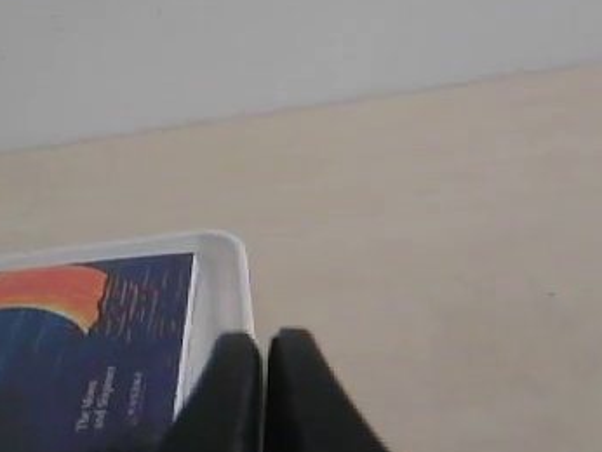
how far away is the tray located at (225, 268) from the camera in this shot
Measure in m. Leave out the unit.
0.504
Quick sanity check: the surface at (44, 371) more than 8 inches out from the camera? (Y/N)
Y.
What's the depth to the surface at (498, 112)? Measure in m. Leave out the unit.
0.659
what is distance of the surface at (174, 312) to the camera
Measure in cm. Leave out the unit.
45.8
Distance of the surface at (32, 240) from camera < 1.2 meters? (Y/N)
Y.
